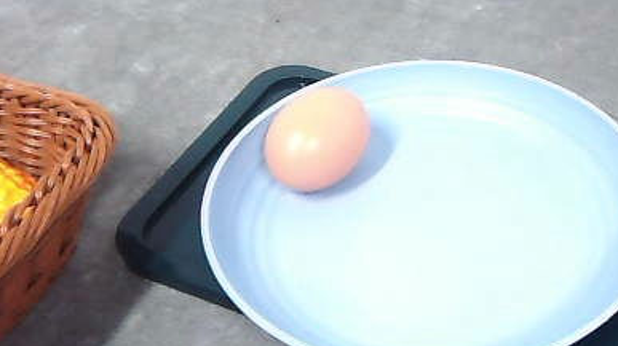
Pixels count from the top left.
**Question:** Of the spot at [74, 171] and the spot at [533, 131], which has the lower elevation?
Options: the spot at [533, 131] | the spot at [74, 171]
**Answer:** the spot at [533, 131]

